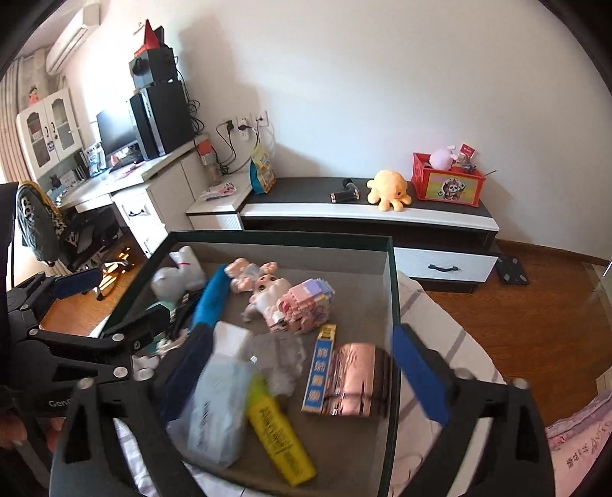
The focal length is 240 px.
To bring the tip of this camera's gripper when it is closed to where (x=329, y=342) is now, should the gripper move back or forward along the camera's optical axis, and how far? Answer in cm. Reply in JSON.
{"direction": "forward", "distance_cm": 6.1}

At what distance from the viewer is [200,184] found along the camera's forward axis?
3.767ft

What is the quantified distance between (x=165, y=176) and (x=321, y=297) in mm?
1031

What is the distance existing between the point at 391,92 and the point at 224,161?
0.97 metres

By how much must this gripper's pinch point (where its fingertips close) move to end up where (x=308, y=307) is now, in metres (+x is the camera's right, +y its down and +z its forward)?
(0.004, 0.001, 0.062)

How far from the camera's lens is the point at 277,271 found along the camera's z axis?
0.28 metres

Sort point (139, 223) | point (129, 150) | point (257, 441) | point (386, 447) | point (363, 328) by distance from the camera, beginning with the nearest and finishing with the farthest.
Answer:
point (386, 447), point (257, 441), point (363, 328), point (139, 223), point (129, 150)

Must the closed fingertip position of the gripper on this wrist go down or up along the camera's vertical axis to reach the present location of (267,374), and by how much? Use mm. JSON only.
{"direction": "down", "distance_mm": 54}

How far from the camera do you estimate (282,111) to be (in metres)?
1.00

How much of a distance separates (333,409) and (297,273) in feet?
0.55

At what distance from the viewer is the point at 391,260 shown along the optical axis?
0.22 m

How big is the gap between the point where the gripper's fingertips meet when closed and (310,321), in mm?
73

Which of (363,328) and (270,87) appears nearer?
(363,328)

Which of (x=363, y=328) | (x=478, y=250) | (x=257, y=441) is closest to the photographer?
(x=257, y=441)

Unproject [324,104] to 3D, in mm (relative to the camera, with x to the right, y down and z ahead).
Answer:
(112, -751, 945)

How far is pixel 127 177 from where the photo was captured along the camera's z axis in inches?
31.89

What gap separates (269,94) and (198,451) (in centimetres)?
127.3

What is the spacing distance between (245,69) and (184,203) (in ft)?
2.49

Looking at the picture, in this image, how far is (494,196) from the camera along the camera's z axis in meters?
1.01

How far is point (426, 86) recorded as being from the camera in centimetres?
75.4

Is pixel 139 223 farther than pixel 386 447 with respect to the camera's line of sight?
Yes

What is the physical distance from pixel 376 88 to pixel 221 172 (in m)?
0.96

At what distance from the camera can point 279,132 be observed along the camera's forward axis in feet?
3.56

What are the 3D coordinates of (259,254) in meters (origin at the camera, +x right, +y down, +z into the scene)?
(-0.049, -0.009, 0.276)

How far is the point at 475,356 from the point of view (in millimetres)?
171

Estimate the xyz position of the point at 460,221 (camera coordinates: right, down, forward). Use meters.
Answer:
(0.675, -0.173, 0.826)
